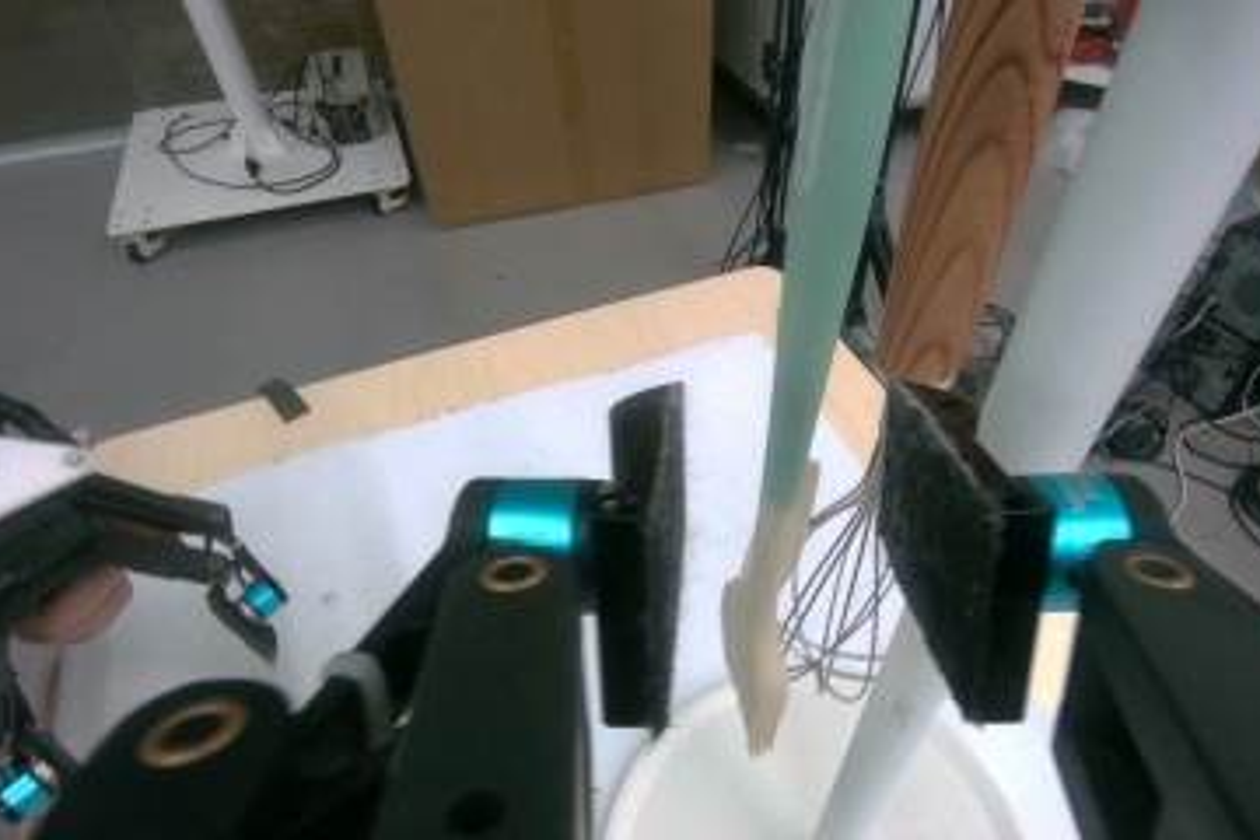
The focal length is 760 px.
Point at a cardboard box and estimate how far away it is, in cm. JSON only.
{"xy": [547, 92], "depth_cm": 174.6}
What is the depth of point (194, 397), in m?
1.46
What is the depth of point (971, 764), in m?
0.39
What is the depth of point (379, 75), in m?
2.17
